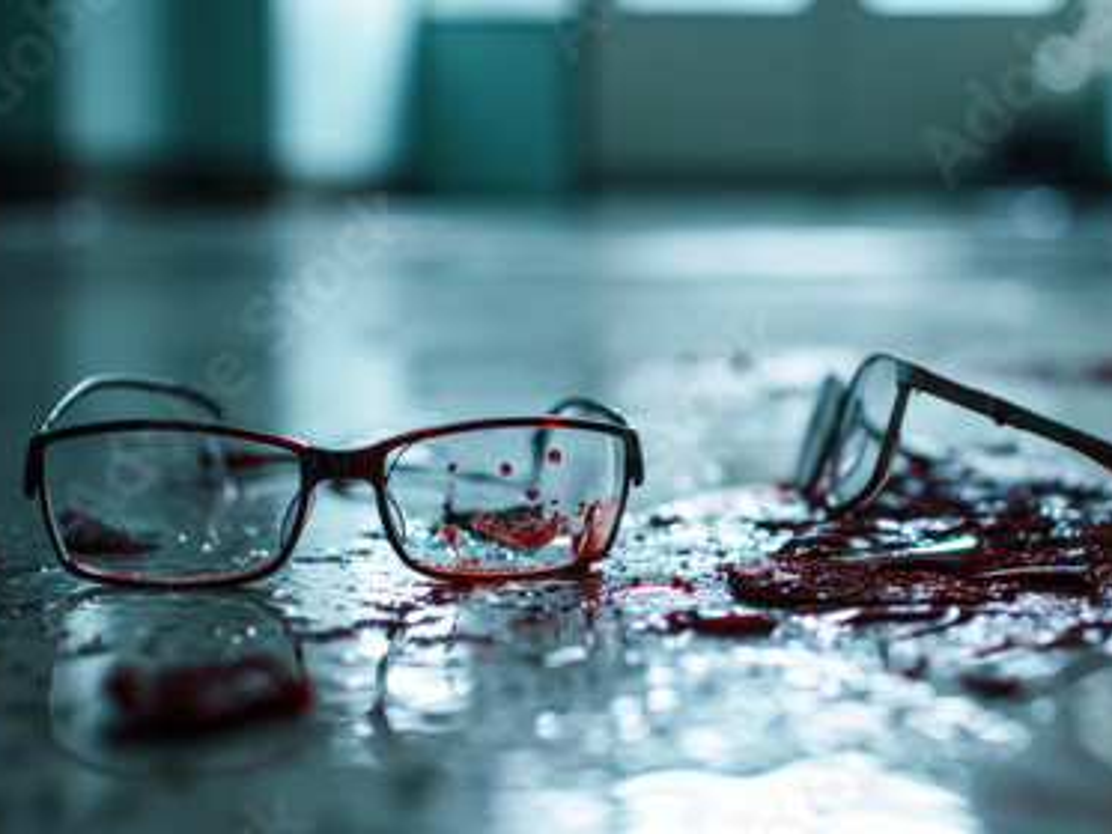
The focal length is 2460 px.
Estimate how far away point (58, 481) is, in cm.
59.4
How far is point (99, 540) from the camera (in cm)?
59.5
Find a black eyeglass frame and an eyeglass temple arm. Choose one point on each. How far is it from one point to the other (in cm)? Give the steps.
Black eyeglass frame: pixel (311, 472), depth ~ 57.9 cm
Eyeglass temple arm: pixel (1110, 457), depth ~ 56.1 cm
Offset across the image ~ 18.5 cm
Depth offset = 57.9 - 56.1 = 1.8 cm
Straight-line distance = sqrt(offset across the image**2 + depth offset**2) = sqrt(18.5**2 + 1.8**2) = 18.6 cm
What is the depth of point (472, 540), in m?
0.581
